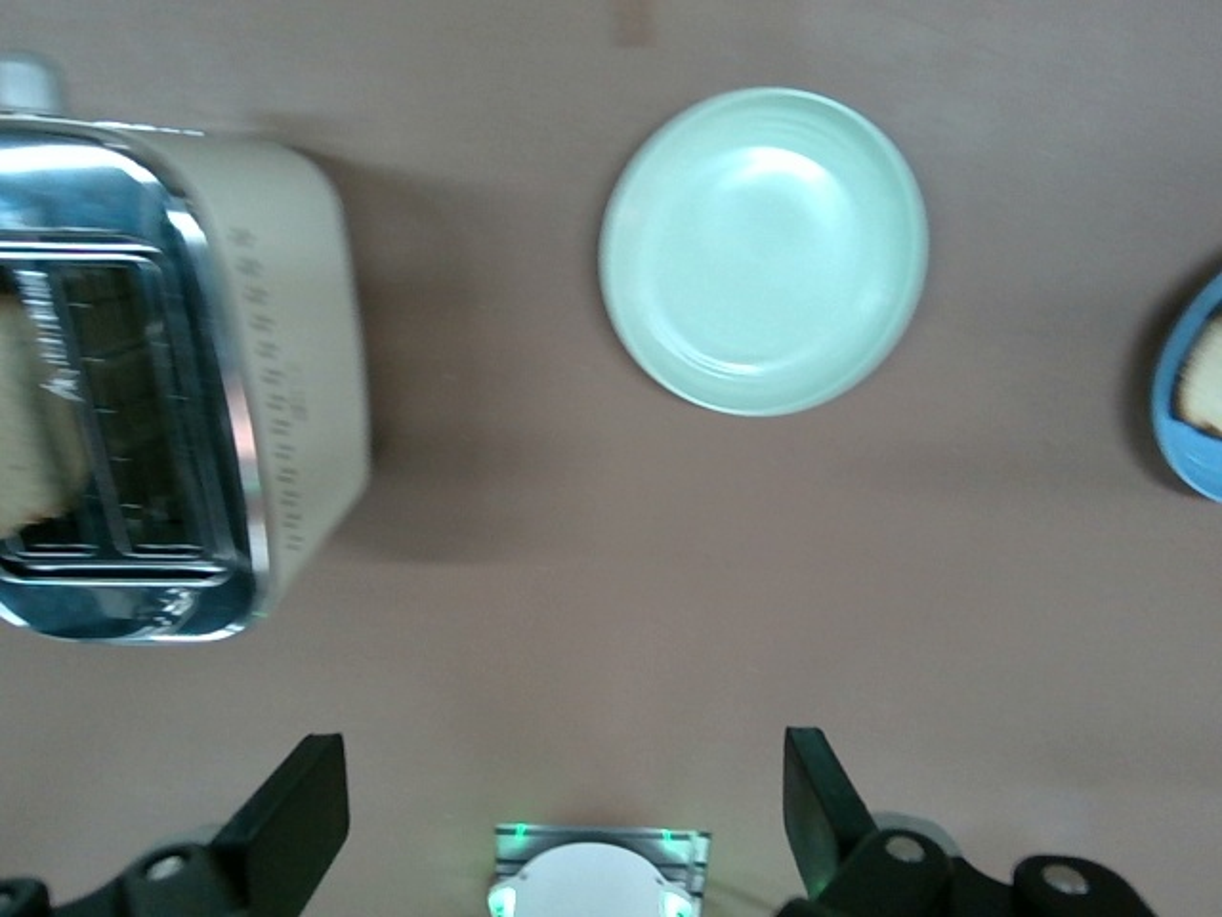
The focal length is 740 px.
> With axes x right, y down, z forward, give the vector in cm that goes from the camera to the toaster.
(-19.8, -2.3, 33.6)
